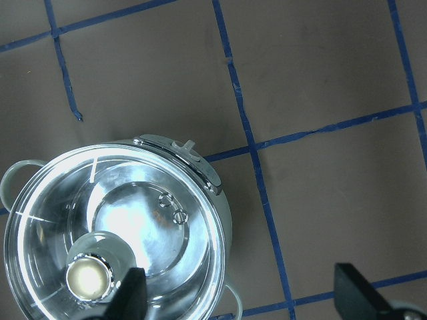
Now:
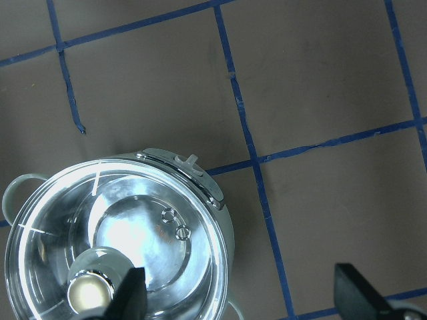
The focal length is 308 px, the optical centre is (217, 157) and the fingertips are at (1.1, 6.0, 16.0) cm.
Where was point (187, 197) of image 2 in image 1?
[184, 182]
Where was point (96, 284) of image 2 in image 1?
[94, 267]
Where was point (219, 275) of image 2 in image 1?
[217, 259]
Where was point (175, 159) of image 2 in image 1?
[173, 145]
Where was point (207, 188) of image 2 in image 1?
[205, 173]
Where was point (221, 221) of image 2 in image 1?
[219, 206]
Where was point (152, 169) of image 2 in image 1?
[149, 154]
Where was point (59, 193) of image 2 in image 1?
[56, 179]
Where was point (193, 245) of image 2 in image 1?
[191, 229]
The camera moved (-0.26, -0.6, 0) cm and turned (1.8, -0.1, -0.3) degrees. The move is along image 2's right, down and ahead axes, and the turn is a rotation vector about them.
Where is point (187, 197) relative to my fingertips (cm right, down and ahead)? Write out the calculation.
Same point in image 1: (184, 182)
Lens distortion: small
Corrected for the turn = (184, 182) rotated by (-1.8, 0.1, 0.3) degrees = (184, 192)
Parallax in y = 192 - 197 = -5 px, too small to triangulate
Depth by eye ≈ 33.5 cm
Right of the camera = (x - centre x) · depth / focal length = (187 - 217) · 33.5 / 308 = -3.3 cm
Down from the camera = (y - centre y) · depth / focal length = (197 - 157) · 33.5 / 308 = 4.4 cm
Offset = (right, down, depth) - fingertips = (-3.3, 4.4, 33.5) - (1.1, 6.0, 16.0) = (-4.4, -1.6, 17.5) cm
Between the fingers? no
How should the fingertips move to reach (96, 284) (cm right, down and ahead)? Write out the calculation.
Same point in image 1: (94, 267)
Lens distortion: small
Corrected for the turn = (94, 267) rotated by (-1.8, 0.1, 0.3) degrees = (93, 277)
Parallax in y = 277 - 284 = -7 px, too small to triangulate
Depth by eye ≈ 26.7 cm
Right of the camera = (x - centre x) · depth / focal length = (96 - 217) · 26.7 / 308 = -10.5 cm
Down from the camera = (y - centre y) · depth / focal length = (284 - 157) · 26.7 / 308 = 11.0 cm
Offset = (right, down, depth) - fingertips = (-10.5, 11.0, 26.7) - (1.1, 6.0, 16.0) = (-11.6, 5.0, 10.7) cm
Between the fingers? no
